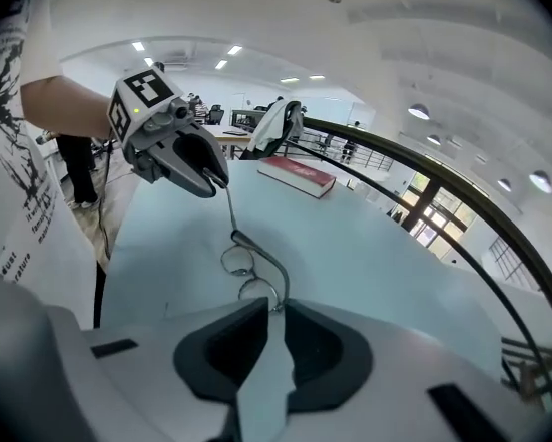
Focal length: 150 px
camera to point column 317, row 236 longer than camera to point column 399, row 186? No.
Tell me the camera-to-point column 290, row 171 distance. ~52.4 centimeters.
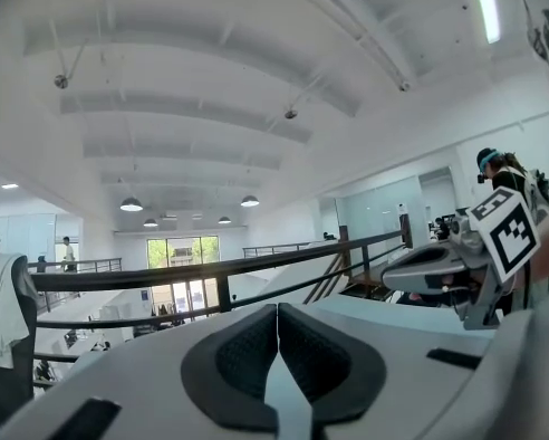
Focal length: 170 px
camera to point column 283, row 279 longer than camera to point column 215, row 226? No.
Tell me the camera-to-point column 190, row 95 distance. ~252.9 centimeters.
